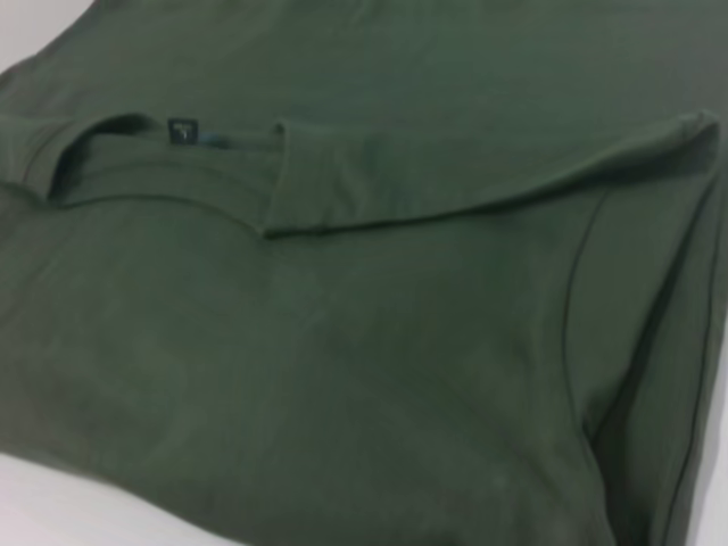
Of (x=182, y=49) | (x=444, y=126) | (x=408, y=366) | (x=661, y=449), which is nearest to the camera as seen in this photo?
(x=661, y=449)

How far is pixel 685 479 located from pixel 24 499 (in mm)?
225

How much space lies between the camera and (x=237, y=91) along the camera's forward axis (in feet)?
1.50

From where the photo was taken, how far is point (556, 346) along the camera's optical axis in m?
0.25

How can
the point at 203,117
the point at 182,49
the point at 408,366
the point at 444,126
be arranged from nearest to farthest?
the point at 408,366
the point at 444,126
the point at 203,117
the point at 182,49

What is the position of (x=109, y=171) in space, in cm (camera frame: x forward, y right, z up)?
(40.9, -15.4, 6.1)

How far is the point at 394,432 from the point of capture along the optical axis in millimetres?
236

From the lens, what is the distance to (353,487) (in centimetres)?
22.6

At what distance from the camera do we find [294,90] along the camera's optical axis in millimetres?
442

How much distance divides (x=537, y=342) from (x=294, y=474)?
0.321 ft

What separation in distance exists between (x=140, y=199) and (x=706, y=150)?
0.937ft

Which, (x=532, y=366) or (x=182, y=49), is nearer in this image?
(x=532, y=366)

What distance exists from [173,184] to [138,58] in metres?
0.20

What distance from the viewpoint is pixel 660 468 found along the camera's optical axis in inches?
8.39

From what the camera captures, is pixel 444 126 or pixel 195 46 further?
pixel 195 46

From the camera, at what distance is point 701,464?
0.698 feet

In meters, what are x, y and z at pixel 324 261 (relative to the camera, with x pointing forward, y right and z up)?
(0.311, -0.021, 0.006)

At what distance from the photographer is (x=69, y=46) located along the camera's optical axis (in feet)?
1.90

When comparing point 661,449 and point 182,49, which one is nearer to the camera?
point 661,449

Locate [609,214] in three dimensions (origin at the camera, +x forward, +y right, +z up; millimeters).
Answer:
(289, 100, 25)

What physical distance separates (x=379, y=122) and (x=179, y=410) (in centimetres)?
20.3

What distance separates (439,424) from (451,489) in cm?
2.4

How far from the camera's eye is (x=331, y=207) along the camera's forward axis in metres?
0.34
